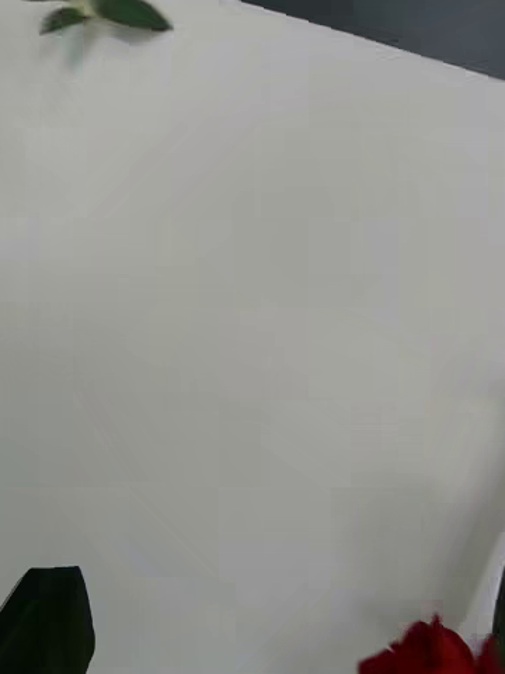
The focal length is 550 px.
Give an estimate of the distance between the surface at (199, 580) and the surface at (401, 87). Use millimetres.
~400 mm
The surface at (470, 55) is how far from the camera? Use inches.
48.7 in or so.
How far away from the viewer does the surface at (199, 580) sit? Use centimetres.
Depth: 38.4 cm.
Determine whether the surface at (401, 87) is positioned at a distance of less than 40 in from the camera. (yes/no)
yes
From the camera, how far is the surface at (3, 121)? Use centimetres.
The camera is 55.2 cm from the surface at (3, 121).
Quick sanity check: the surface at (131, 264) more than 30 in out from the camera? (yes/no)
no
